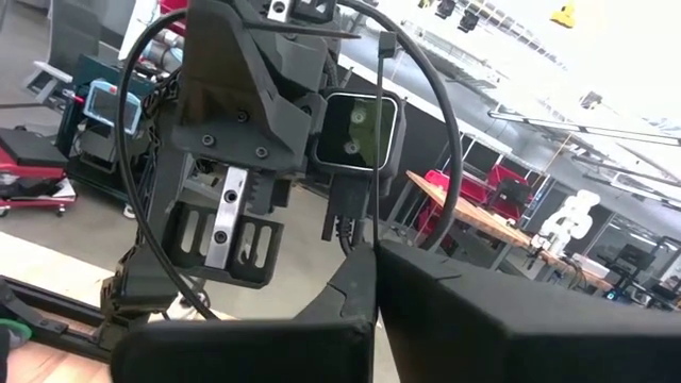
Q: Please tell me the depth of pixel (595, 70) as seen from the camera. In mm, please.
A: Looks like 3707mm.
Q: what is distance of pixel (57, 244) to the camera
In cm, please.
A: Depth: 175.1cm.
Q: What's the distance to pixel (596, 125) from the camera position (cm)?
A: Roughly 423.0cm.
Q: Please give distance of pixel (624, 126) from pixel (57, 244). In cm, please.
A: That's roughly 553.1cm.
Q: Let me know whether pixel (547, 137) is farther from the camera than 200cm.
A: Yes
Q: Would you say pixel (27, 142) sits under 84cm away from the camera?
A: No
